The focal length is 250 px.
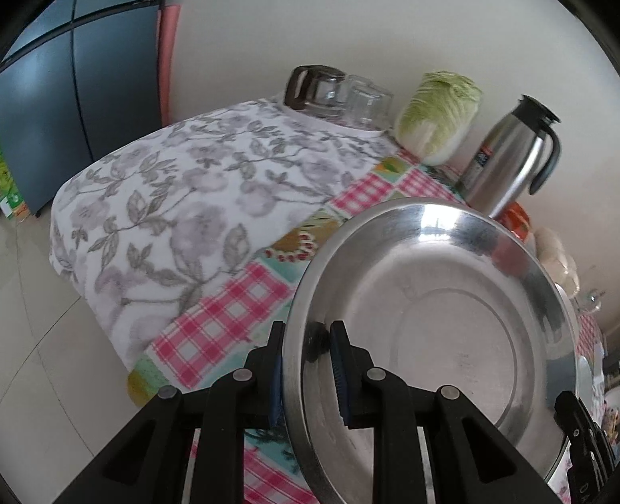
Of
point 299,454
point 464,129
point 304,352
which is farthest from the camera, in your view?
point 464,129

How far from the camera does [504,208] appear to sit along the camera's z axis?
0.38 m

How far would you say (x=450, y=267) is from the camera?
16.5 centimetres

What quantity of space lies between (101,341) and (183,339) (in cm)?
8.3

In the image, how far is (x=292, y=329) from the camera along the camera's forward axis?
0.323ft

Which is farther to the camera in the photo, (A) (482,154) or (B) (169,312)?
(A) (482,154)

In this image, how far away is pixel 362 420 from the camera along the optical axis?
0.06 metres

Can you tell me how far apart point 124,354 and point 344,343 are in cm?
17.7

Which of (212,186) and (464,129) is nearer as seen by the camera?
(212,186)

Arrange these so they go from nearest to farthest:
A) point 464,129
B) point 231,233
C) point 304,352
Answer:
point 304,352 < point 231,233 < point 464,129

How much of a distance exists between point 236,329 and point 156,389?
82 mm

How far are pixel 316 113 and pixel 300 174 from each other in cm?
23.9

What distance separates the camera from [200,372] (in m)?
0.15

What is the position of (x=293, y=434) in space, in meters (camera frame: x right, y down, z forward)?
(-0.006, 0.067, 0.073)

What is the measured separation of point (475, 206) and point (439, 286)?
1.180 feet

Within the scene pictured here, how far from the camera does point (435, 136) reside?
38.2 cm

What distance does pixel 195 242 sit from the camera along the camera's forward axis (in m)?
0.22

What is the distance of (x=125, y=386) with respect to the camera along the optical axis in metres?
0.13

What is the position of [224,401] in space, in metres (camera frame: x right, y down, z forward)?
(-0.025, 0.044, 0.059)

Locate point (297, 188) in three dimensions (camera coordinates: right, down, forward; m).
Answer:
(-0.016, -0.081, 0.304)

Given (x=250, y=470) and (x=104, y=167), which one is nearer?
(x=250, y=470)

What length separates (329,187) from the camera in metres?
0.32

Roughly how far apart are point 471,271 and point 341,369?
5.75 inches
